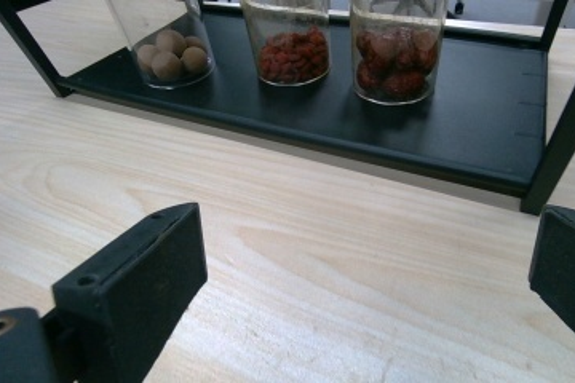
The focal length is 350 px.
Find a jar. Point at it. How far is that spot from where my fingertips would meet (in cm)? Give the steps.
Where the fingertips would meet: pixel (360, 211), depth ≈ 11.2 cm
Jar: pixel (160, 24), depth ≈ 25.7 cm
Forward = object depth − fingertip depth = 25.7 − 11.2 = 14.5 cm
Right of the fingertips ≈ -13.8 cm
Down from the fingertips ≈ -13.1 cm
Distance = √(forward² + right² + down²) = √(14.5² + (-13.8)² + (-13.1)²) = 23.9 cm
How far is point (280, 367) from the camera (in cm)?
14.1
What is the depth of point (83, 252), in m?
0.187
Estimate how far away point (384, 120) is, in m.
0.246
